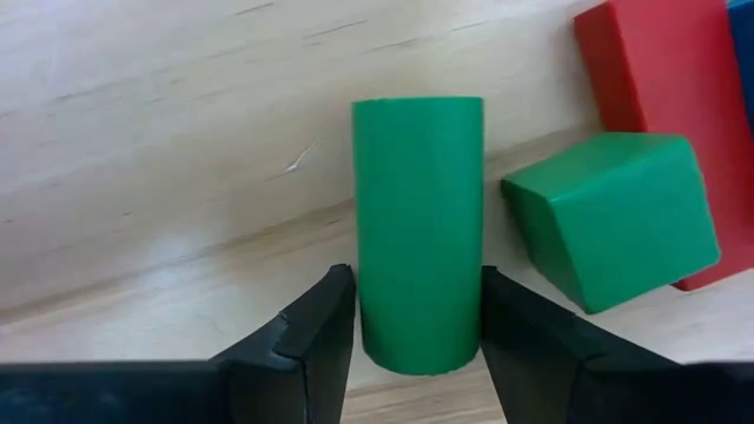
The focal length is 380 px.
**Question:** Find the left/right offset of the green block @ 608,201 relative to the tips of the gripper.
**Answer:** Something like 3.6 centimeters to the right.

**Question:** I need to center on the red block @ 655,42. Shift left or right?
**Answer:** From what I can see, right.

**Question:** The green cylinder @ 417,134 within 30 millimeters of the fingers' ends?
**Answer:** No.

